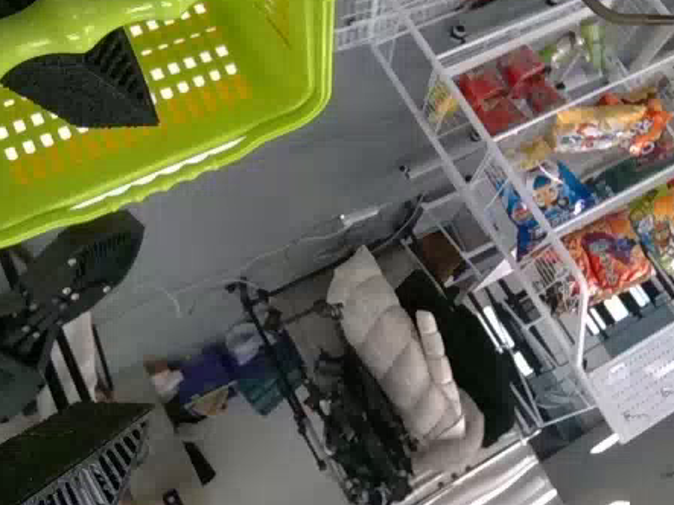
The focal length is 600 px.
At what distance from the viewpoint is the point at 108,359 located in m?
3.430

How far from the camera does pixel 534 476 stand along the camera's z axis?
12.062ft

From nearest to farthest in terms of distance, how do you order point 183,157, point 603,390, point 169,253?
1. point 183,157
2. point 603,390
3. point 169,253

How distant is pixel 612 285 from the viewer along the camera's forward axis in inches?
63.14

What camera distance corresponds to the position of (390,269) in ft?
13.130

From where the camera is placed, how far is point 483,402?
3311mm

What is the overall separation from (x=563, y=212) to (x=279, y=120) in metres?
1.366

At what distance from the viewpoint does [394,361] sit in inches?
131.43

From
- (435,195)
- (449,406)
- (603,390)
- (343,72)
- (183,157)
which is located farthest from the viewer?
(435,195)

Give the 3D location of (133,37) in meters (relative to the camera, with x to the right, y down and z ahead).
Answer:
(-0.146, -0.154, 0.435)

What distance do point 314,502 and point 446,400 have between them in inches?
79.69

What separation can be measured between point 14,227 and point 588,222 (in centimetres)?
149.2

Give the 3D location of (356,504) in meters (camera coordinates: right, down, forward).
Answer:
(0.108, 1.364, 3.199)

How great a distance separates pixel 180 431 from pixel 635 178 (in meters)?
4.000

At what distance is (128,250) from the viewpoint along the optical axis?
487 mm

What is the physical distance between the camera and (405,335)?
3.339 metres

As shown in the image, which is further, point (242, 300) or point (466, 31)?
point (242, 300)

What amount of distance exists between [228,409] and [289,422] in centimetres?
50.2

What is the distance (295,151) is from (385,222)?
4.272 ft

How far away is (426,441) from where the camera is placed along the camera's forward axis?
3.381 metres

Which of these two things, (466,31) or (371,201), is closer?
(466,31)

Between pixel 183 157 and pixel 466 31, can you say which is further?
pixel 466 31

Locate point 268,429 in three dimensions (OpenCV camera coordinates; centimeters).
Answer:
(-55.0, 143.7, 483.7)
